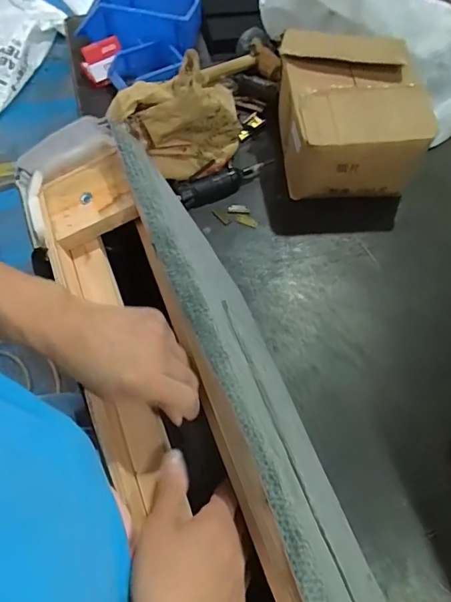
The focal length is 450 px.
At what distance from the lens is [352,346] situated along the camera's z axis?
946 mm

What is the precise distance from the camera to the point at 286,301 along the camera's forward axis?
3.148 feet

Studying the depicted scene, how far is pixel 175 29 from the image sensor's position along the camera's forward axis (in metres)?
1.19

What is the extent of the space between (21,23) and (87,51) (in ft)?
2.79

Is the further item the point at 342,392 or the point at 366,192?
the point at 366,192

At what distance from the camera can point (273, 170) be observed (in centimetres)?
108.0

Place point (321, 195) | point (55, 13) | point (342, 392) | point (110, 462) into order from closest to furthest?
point (110, 462), point (342, 392), point (321, 195), point (55, 13)

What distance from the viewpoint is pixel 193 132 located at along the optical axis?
1014mm

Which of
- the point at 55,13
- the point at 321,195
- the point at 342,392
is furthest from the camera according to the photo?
the point at 55,13

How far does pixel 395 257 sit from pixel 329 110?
355 millimetres

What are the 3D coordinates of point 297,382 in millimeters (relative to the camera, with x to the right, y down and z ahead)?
(145, 164, 904)

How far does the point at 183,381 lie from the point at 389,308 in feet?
2.40

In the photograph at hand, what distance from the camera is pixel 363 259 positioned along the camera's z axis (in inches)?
39.89

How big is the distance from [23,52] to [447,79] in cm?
157.7

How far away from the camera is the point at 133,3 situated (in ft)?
3.93

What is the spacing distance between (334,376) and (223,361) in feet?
2.00

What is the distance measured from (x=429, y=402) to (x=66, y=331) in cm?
77.8

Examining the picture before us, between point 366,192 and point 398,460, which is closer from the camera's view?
point 398,460

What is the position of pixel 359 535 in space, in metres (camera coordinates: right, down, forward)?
(0.231, 0.403, 0.770)

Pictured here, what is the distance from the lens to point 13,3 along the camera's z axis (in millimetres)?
1802

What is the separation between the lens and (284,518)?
0.31 metres

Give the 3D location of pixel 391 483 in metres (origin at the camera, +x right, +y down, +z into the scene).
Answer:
(0.306, 0.335, 0.824)

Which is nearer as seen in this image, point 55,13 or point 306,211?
point 306,211
